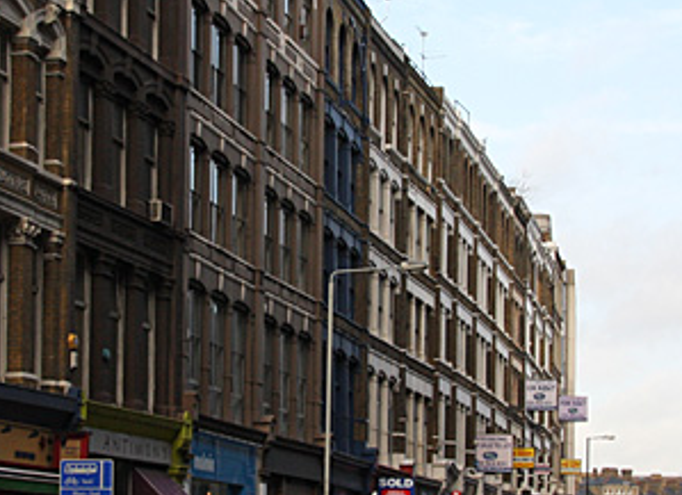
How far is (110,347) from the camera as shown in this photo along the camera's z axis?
4108 centimetres

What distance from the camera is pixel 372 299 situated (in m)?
65.7

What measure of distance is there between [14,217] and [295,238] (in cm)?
2045

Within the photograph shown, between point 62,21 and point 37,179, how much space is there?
3.48 m

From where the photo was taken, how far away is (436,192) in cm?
7634

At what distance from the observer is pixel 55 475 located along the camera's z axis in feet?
122

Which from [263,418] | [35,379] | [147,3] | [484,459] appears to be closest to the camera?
[35,379]

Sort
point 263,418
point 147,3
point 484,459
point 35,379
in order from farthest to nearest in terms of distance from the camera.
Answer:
point 484,459, point 263,418, point 147,3, point 35,379

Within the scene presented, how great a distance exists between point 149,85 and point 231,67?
22.5 feet

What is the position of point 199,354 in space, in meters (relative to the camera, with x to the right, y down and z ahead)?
(-3.44, 2.60, 46.34)

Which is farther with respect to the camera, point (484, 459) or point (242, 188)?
point (484, 459)

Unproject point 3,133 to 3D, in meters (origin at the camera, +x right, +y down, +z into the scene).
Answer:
(-6.40, -2.16, 36.00)

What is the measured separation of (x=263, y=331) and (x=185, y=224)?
7405 millimetres

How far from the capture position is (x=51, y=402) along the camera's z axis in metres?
36.5

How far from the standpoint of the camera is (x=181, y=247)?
44833 mm

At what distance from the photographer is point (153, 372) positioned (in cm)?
4354

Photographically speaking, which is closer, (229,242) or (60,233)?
(60,233)

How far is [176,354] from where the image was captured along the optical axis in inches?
1743

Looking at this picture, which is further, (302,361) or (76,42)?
(302,361)

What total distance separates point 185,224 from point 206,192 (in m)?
2.22

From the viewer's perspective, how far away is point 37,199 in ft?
121

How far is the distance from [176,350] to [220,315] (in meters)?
4.37

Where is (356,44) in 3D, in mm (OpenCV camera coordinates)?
(535, -6842, 64276)
